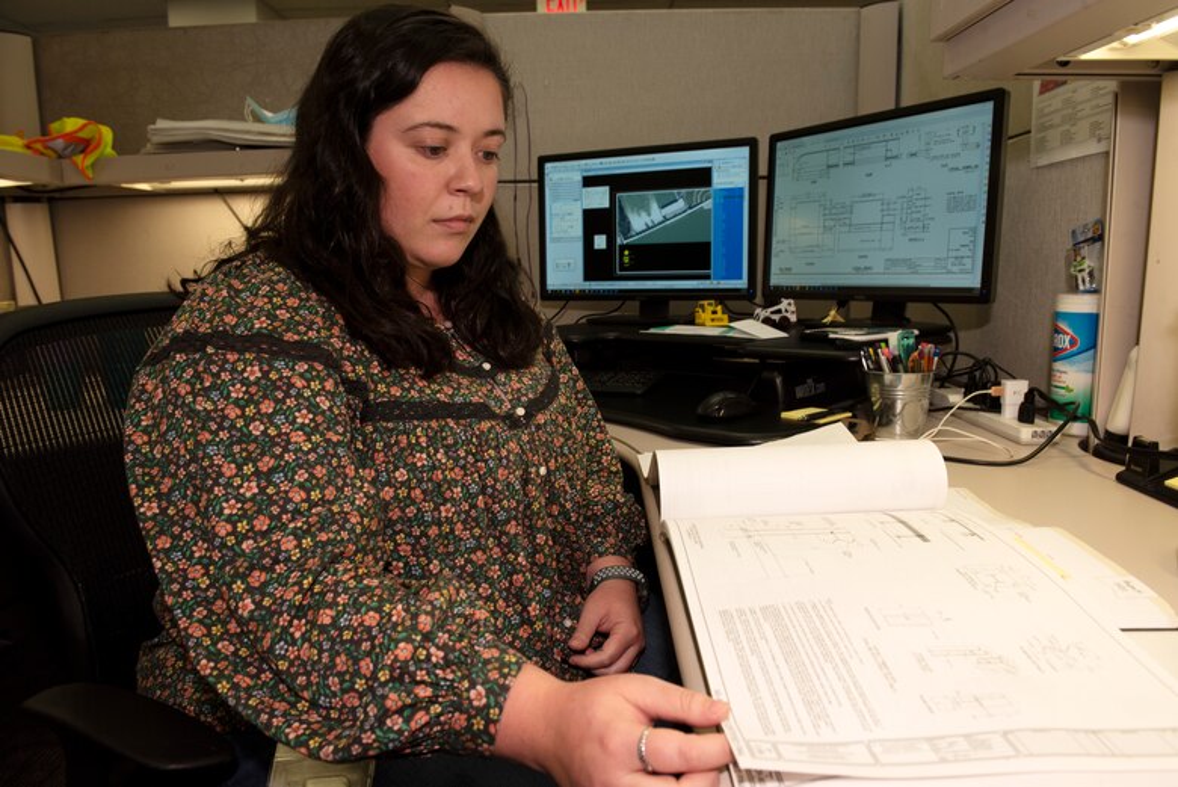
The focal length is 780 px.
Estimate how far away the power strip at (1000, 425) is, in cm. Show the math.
Edge pixels: (955, 416), (1053, 431)
Physical span ≈ 13.1 cm
Apparent span = √((1053 − 955)² + (431 − 416)²) = 99 px
Depth = focal length × physical span ÷ apparent span = 780 × 13.1 ÷ 99 = 103.2 cm
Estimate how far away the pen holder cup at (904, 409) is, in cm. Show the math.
Edge pixels: (900, 372), (900, 439)
Physical span ≈ 8.8 cm
Apparent span = 439 − 372 = 67 px
Depth = focal length × physical span ÷ apparent span = 780 × 8.8 ÷ 67 = 102.4 cm
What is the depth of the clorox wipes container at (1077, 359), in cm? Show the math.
Edge pixels: (1087, 293), (1079, 424)
Physical span ≈ 17.2 cm
Apparent span = √((1087 − 1079)² + (424 − 293)²) = 131 px
Depth = focal length × physical span ÷ apparent span = 780 × 17.2 ÷ 131 = 102.4 cm
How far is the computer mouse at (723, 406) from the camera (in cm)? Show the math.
Edge pixels: (698, 405), (757, 405)
Physical span ≈ 8.1 cm
Apparent span = 757 − 698 = 59 px
Depth = focal length × physical span ÷ apparent span = 780 × 8.1 ÷ 59 = 107.1 cm
